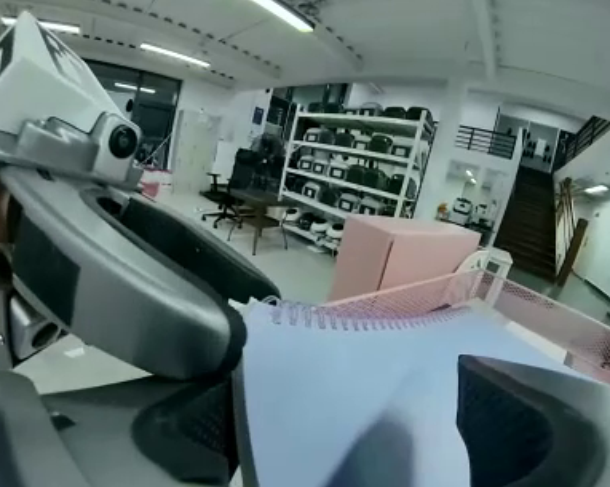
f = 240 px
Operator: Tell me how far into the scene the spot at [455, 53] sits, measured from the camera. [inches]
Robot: 81.5 in
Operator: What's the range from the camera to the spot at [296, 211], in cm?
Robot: 422.8 cm
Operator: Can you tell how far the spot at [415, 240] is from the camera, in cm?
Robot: 20.1 cm
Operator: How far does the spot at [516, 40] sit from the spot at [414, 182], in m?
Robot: 1.921 m
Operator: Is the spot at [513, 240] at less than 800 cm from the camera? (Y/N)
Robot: Y
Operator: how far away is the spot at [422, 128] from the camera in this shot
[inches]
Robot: 87.8 in
